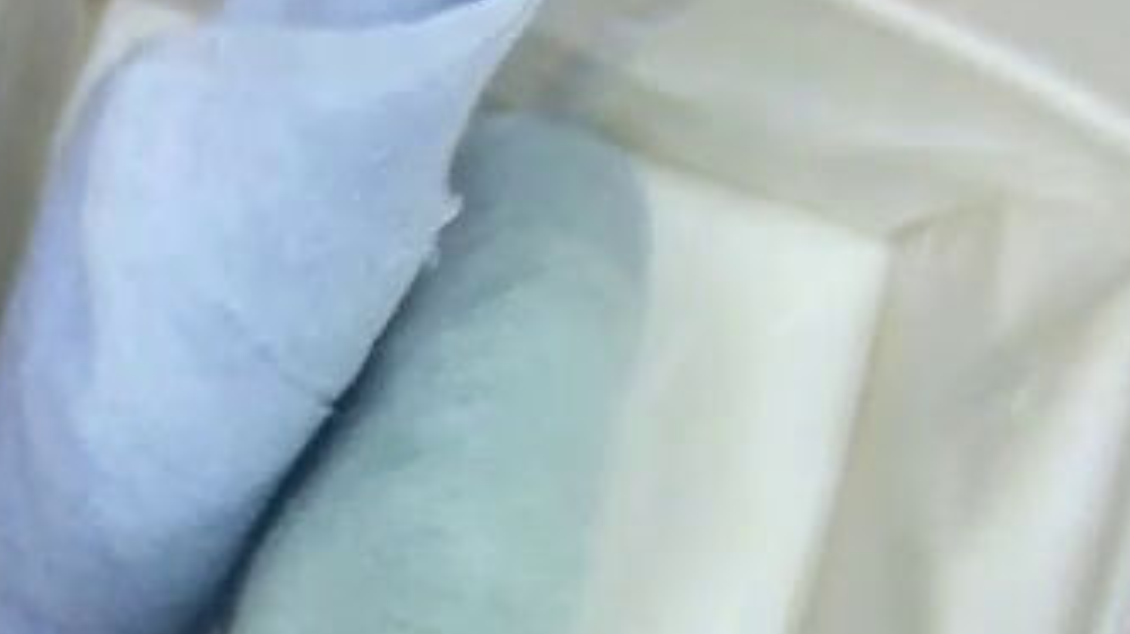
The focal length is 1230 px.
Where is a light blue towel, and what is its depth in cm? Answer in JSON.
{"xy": [246, 208], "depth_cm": 20.1}
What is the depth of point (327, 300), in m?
0.220
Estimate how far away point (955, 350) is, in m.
0.319
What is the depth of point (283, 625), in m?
0.234
